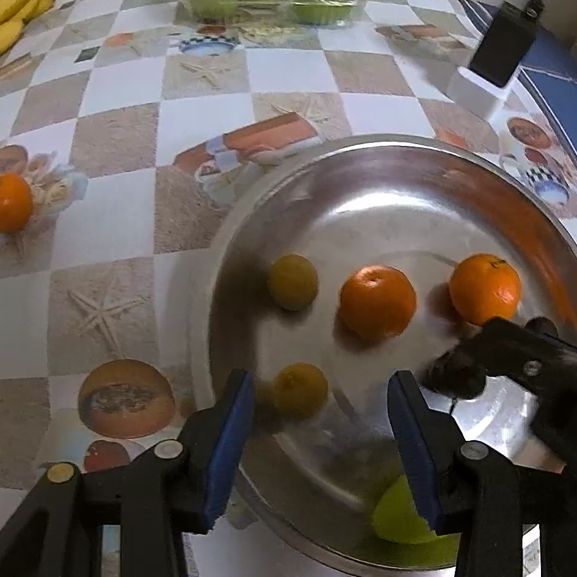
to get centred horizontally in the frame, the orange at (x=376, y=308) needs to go left.
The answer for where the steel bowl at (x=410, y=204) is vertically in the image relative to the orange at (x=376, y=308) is up.
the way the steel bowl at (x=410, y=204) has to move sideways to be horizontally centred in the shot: left.
